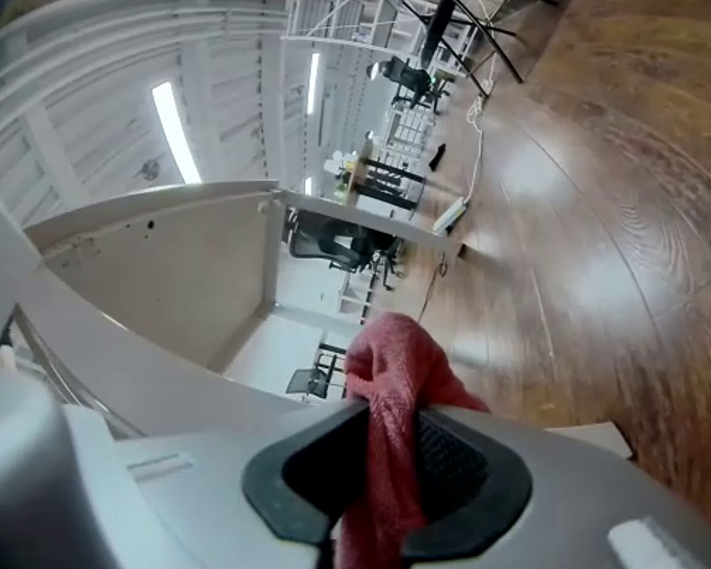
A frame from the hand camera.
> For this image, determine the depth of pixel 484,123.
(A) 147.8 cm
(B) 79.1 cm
B
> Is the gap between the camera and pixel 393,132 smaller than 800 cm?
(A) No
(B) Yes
B
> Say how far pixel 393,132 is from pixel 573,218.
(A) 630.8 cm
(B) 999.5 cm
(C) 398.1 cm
C
